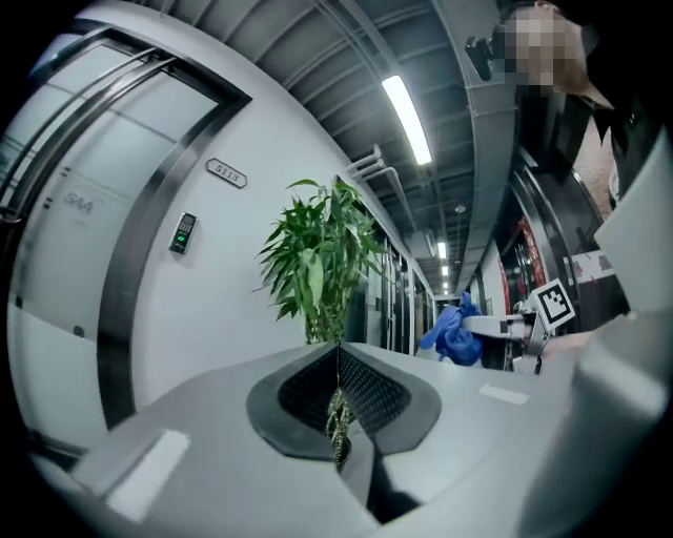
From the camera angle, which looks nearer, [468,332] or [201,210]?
[468,332]

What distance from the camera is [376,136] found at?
5.955ft

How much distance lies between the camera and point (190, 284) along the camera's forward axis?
56.5 centimetres

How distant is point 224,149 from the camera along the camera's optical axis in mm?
720

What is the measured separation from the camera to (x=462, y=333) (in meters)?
0.195

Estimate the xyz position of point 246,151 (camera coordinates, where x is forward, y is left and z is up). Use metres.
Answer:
(0.846, 0.612, 0.771)

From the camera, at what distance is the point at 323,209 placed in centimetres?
68.6

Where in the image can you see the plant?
[315, 257]

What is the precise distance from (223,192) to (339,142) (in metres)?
1.962

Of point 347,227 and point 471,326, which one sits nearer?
point 471,326

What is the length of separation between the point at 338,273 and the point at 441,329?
0.471 m

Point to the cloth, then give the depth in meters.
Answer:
(455, 331), 0.200 meters

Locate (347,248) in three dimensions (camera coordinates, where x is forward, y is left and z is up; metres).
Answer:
(0.646, -0.041, 0.072)

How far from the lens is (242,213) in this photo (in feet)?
2.670

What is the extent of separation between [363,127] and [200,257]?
2.350 metres

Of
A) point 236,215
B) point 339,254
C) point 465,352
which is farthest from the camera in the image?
point 236,215

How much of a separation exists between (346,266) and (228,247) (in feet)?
2.036

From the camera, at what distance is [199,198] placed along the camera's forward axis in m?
0.618

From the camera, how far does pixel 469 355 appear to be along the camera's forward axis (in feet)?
0.596
